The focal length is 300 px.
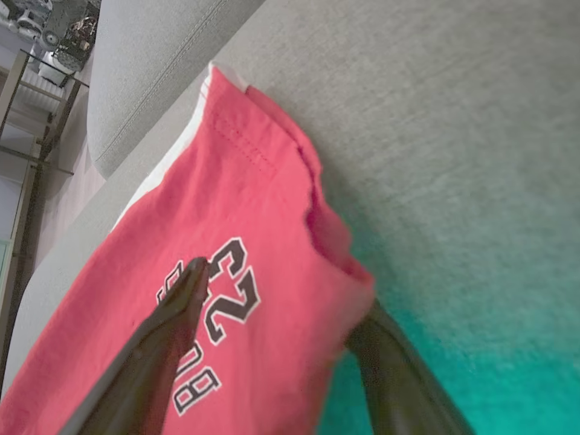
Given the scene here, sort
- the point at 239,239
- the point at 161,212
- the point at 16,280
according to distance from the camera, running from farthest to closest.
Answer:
the point at 16,280 → the point at 161,212 → the point at 239,239

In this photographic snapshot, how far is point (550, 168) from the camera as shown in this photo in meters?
0.073

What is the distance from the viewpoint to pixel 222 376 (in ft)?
0.309

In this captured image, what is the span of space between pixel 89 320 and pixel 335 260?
0.478 feet

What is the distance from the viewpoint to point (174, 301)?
0.082 meters

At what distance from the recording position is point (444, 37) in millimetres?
100

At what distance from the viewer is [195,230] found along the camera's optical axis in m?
0.129

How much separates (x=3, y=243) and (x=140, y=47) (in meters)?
2.167

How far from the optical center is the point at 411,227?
8.6 centimetres

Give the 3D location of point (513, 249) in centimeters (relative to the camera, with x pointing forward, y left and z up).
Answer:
(7.1, -5.1, -0.8)

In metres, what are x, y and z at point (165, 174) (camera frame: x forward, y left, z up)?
(0.138, 0.059, 0.020)

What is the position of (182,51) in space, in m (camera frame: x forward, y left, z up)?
(0.367, 0.132, 0.202)

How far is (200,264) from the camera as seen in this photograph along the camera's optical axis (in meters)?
0.096

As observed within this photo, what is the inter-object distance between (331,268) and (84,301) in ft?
0.473

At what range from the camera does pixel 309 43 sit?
143 millimetres

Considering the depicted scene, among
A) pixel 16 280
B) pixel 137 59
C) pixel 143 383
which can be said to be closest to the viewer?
pixel 143 383

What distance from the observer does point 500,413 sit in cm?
6.3

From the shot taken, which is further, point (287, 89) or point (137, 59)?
point (137, 59)

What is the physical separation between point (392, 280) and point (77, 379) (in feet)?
0.585

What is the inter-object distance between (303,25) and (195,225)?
0.111 meters

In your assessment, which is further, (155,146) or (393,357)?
(155,146)

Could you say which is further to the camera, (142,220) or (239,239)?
(142,220)

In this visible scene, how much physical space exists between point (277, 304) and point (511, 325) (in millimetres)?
58
